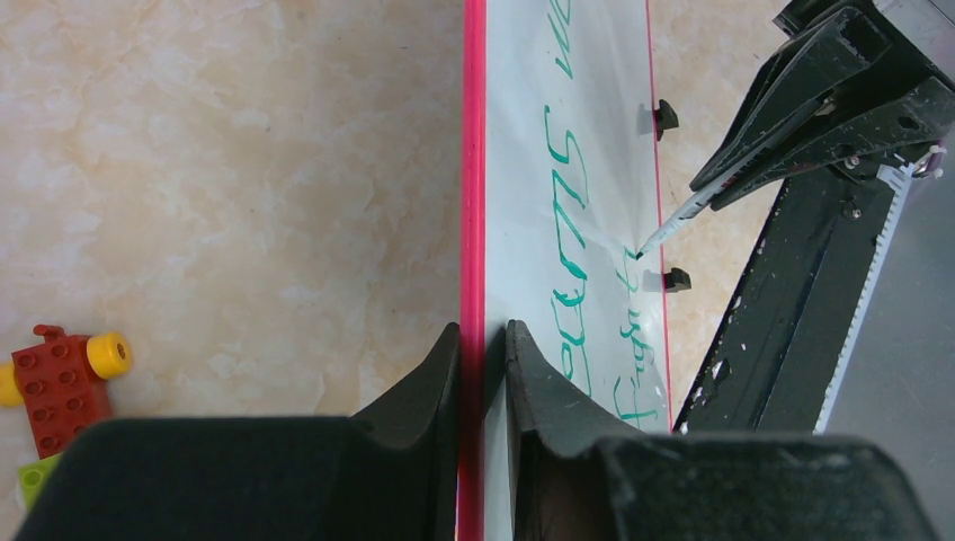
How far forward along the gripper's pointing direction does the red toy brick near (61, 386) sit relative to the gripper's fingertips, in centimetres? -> 4.4 cm
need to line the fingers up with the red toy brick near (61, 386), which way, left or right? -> left
